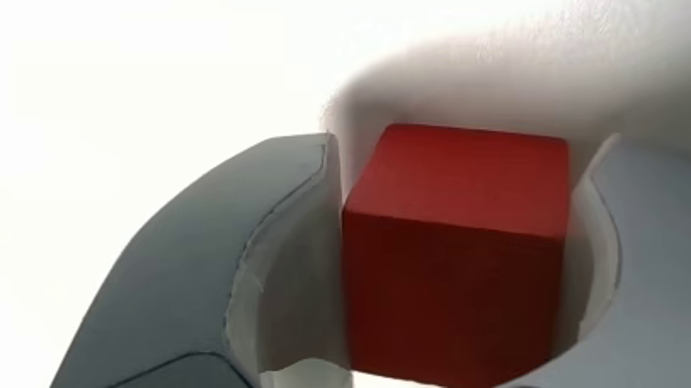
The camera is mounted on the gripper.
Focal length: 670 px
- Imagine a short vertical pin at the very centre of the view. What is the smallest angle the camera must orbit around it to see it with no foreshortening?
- 56°
